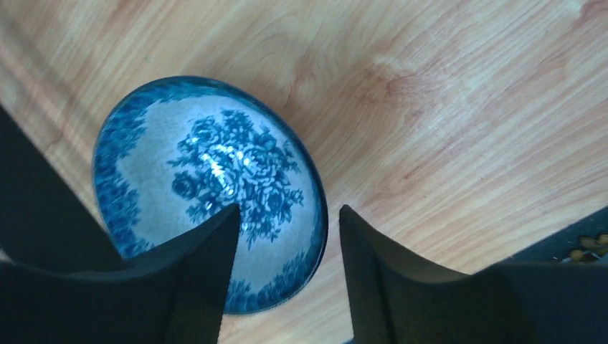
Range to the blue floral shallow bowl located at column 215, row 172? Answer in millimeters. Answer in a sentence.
The camera is separated from the blue floral shallow bowl located at column 215, row 172 by 175 millimeters.
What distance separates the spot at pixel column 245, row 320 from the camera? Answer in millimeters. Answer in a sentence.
In this image, the depth of the spot at pixel column 245, row 320 is roughly 234 millimeters.
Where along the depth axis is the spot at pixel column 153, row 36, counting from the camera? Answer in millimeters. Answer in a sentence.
The distance from the camera to the spot at pixel column 153, row 36 is 181 millimeters.
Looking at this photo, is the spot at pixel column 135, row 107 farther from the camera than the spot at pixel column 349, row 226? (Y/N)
Y.
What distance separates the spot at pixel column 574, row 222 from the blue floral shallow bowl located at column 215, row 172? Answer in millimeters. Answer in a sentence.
In the real scene, the spot at pixel column 574, row 222 and the blue floral shallow bowl located at column 215, row 172 are separated by 194 millimeters, point to point.
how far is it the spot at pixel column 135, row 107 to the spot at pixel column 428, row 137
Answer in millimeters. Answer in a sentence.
Measured in 3D, the distance from the spot at pixel column 135, row 107 to the spot at pixel column 428, row 137 is 147 millimeters.
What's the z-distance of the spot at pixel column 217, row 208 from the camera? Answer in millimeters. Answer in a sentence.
The spot at pixel column 217, row 208 sits 181 millimeters from the camera.
